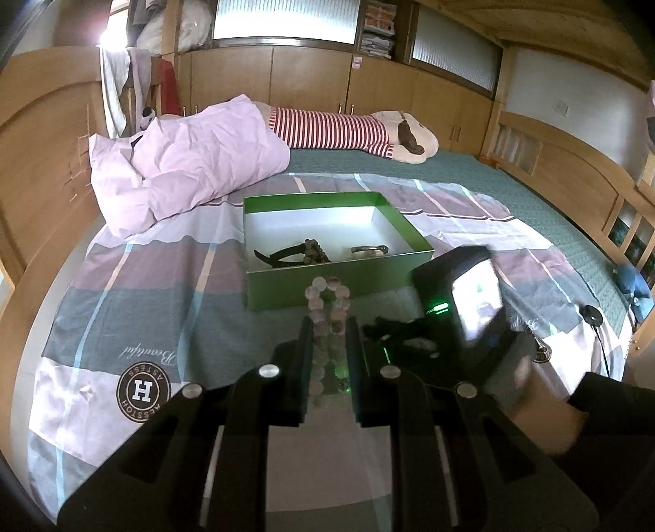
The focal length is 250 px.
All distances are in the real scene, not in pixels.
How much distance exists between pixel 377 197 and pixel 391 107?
96.9 centimetres

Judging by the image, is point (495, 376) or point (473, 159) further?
point (473, 159)

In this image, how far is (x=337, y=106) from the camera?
1090 mm

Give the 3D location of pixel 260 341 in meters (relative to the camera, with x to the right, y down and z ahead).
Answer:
(-0.083, 0.101, 0.294)

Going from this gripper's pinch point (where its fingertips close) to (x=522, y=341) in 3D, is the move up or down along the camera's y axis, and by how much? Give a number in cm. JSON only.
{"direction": "down", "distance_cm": 2.4}

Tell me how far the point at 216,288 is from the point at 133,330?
0.479 feet

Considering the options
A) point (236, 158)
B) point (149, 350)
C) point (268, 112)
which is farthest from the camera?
point (268, 112)

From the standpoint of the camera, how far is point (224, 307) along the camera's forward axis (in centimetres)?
32.5

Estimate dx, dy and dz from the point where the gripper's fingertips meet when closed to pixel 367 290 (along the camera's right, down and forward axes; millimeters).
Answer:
(58, 11, 239)

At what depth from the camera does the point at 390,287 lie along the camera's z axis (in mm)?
383

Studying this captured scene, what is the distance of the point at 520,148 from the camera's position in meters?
1.136

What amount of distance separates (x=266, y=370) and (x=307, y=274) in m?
0.232

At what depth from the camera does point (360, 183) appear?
2.343 ft

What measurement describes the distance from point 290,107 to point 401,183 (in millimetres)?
705

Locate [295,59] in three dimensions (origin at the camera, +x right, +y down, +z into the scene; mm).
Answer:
(-148, -928, 885)

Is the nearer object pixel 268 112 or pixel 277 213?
pixel 277 213

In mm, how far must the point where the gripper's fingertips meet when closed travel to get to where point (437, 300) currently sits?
67

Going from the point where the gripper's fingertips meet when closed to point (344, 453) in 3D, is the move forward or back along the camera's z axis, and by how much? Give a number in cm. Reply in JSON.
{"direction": "forward", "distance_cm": 6.7}

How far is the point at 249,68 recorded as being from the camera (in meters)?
0.860

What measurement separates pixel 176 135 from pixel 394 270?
0.578m

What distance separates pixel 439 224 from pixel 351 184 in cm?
27.1

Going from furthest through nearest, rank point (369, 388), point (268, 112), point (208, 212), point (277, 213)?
point (268, 112) → point (208, 212) → point (277, 213) → point (369, 388)

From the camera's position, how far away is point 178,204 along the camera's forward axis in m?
0.458

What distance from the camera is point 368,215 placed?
52.3cm

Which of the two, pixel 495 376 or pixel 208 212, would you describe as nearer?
pixel 495 376

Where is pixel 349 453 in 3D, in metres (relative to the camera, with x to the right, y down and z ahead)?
(0.022, 0.195, 0.197)

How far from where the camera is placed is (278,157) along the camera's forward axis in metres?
0.652
